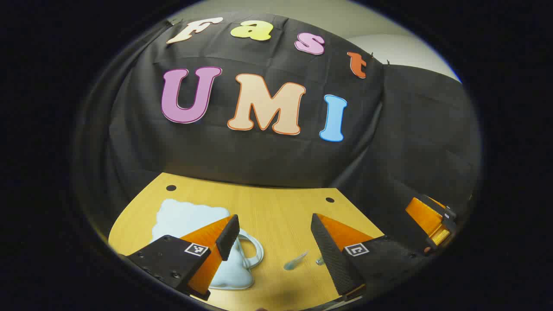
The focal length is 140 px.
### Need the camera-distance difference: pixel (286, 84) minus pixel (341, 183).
approx. -294 millimeters

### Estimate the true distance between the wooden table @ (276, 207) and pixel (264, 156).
approx. 277 millimeters

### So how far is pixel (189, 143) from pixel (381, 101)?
approx. 1193 millimeters

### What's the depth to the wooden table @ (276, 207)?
approx. 579 millimeters

